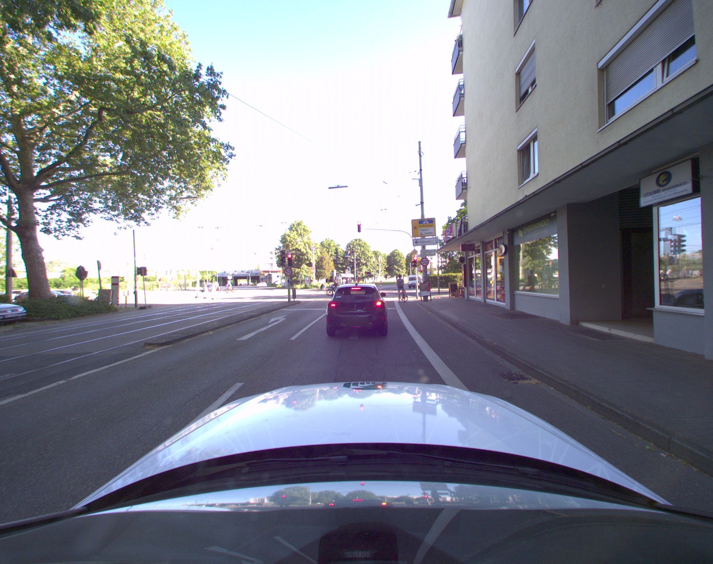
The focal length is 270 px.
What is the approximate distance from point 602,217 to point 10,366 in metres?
13.3

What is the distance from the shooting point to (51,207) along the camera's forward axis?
54.0 feet

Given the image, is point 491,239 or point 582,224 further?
point 491,239

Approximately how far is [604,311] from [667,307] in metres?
2.53

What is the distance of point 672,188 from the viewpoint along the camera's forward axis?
14.4ft

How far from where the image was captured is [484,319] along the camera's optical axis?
8452mm

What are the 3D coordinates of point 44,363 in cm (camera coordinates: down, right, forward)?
(159, -616, 519)

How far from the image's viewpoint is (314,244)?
62034 millimetres

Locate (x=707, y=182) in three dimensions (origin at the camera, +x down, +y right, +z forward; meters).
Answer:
(-1.42, 5.09, 3.92)

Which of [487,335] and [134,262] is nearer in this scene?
[487,335]

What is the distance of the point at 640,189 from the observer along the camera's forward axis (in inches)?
194

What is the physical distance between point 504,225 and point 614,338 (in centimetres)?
553

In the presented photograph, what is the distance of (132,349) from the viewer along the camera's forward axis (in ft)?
19.9

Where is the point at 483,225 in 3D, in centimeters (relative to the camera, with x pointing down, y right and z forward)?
(-198, 445, 974)

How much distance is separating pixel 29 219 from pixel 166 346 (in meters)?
16.4

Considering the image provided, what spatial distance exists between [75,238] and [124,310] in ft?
19.7

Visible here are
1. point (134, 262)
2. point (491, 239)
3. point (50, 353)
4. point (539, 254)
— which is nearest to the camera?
point (50, 353)

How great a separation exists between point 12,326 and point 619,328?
21.4m

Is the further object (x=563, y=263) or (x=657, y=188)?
(x=563, y=263)

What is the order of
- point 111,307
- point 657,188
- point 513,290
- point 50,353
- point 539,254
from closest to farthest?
point 657,188 < point 50,353 < point 539,254 < point 513,290 < point 111,307

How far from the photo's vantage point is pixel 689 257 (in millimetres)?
4388

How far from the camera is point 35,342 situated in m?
7.37

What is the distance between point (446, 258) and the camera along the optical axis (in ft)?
132
